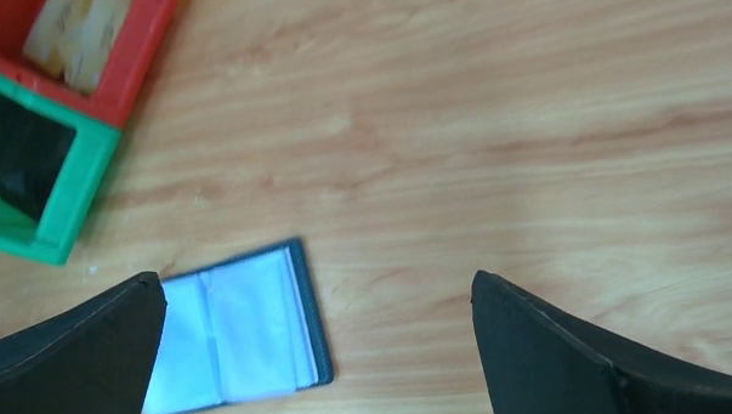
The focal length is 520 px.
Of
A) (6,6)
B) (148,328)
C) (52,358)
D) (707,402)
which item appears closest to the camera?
(707,402)

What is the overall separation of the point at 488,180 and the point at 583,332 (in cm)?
24.6

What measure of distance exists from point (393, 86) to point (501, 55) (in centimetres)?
7.2

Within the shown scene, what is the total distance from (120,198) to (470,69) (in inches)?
11.51

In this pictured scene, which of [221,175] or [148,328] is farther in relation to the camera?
[221,175]

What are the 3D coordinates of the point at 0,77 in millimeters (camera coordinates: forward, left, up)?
(366, 274, 98)

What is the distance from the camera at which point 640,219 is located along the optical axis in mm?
316

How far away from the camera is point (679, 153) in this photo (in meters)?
0.315

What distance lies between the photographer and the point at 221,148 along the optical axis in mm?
397

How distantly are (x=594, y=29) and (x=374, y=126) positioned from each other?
0.483 ft

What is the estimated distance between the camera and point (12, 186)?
1.428 ft

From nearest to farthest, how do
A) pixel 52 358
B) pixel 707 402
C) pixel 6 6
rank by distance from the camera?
pixel 707 402, pixel 52 358, pixel 6 6

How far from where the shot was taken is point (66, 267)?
0.426m

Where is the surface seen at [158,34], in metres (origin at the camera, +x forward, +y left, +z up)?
(0.392, 0.161, 0.133)

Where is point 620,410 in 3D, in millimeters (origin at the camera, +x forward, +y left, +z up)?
(77, -37, -29)

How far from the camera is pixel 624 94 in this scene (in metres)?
0.327

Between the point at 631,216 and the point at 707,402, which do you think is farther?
the point at 631,216

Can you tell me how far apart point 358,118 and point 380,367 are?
171 mm

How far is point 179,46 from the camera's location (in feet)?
1.372

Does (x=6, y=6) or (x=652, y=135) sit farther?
(x=6, y=6)

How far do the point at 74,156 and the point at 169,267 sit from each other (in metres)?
0.112

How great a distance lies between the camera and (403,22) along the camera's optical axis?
14.54 inches

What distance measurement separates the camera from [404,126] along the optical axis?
360 millimetres
